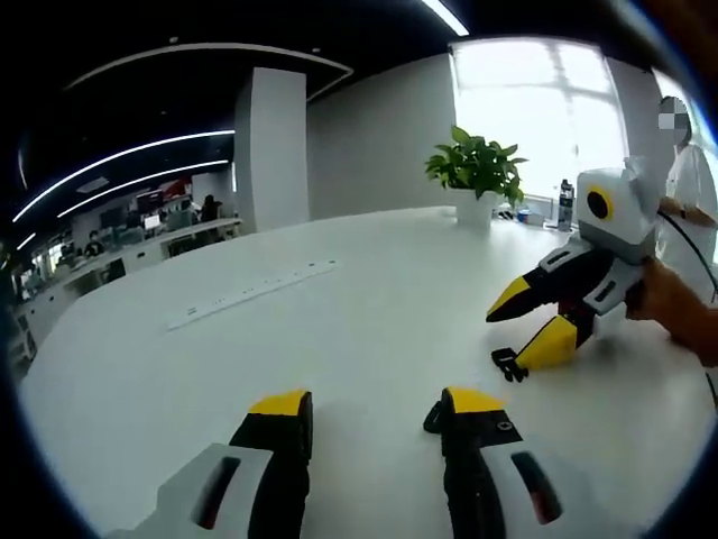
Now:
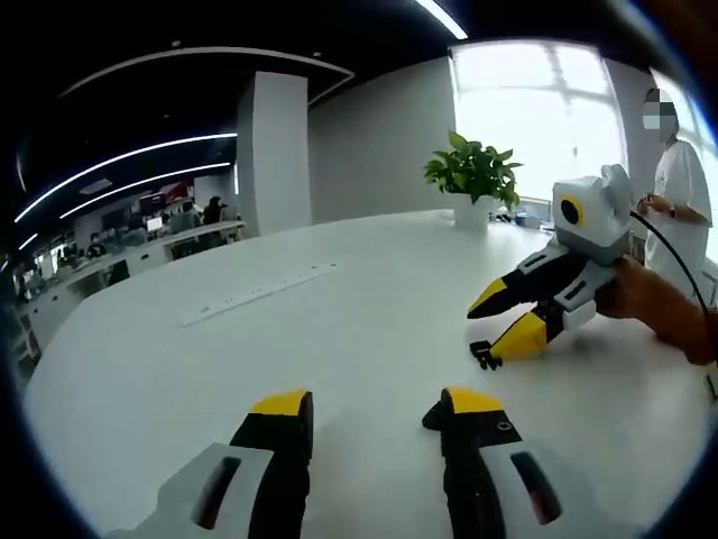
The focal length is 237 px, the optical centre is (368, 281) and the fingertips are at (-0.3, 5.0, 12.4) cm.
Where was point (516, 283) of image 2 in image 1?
[539, 282]
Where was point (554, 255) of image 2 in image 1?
[578, 252]
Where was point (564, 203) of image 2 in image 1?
[592, 196]
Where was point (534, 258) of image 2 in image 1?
[557, 255]
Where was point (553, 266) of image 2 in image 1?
[577, 264]
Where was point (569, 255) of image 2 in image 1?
[592, 252]
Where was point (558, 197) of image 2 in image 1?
[584, 188]
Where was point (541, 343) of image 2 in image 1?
[570, 349]
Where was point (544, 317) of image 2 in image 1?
[573, 321]
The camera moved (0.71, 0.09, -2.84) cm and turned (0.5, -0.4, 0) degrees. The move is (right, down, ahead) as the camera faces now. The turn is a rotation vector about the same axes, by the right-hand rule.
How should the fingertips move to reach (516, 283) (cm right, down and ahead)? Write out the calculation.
Match in image 1: (539, 282)
Lens distortion: too large to triangulate
Depth ≈ 19.7 cm
Right of the camera ≈ 14.3 cm
Down from the camera ≈ 0.2 cm
From the fingertips = (right, down, depth) − fingertips = (14.3, 0.2, 19.7) − (-0.3, 5.0, 12.4) = (14.6, -4.8, 7.3) cm
Would closing now pinch that exact spot? no
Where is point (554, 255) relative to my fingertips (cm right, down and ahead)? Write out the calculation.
Match in image 1: (578, 252)
Lens distortion: too large to triangulate
Depth ≈ 18.3 cm
Right of the camera ≈ 18.7 cm
Down from the camera ≈ -2.6 cm
From the fingertips = (right, down, depth) − fingertips = (18.7, -2.6, 18.3) − (-0.3, 5.0, 12.4) = (19.0, -7.6, 5.9) cm
Would closing now pinch that exact spot? no
